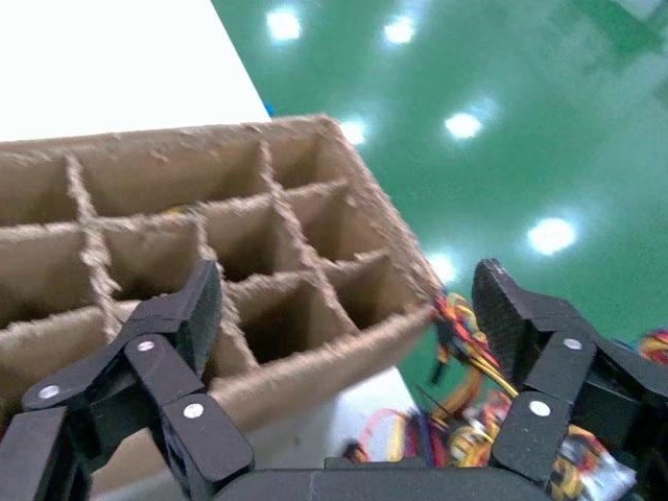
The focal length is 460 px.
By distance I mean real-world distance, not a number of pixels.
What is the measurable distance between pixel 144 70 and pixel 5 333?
586mm

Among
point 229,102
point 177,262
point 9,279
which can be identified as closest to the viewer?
point 9,279

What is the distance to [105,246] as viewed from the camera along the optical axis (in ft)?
1.248

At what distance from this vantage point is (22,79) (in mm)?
651

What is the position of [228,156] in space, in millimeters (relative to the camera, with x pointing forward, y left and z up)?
(478, 112, 100)

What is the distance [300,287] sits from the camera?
423mm

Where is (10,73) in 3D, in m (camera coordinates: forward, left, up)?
(0.651, 0.477, 0.262)

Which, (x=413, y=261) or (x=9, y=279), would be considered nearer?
(x=9, y=279)

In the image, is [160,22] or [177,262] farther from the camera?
[160,22]

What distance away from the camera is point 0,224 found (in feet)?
1.368

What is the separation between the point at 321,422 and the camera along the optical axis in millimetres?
546

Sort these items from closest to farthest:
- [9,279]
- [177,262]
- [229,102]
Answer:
[9,279]
[177,262]
[229,102]

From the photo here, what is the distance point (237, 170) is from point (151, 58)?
420 mm

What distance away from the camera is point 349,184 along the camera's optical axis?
1.641 ft

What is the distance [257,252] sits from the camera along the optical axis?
1.633 ft

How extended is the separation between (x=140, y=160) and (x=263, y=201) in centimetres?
12.5

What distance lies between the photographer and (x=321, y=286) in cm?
41.5

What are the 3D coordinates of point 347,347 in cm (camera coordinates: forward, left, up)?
(37.1, -1.0, -7.9)

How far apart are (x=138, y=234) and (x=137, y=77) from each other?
0.466m

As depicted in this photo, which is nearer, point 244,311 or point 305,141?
point 244,311

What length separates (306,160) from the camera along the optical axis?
53.3cm

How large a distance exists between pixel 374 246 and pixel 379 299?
0.056m

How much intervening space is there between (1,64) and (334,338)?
0.657 m
